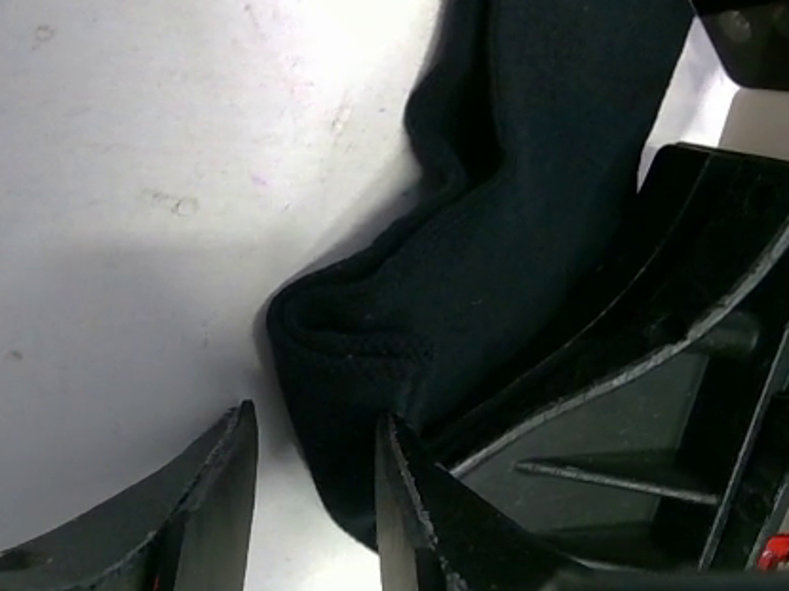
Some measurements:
fingertips to the fabric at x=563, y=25: 0.105 metres
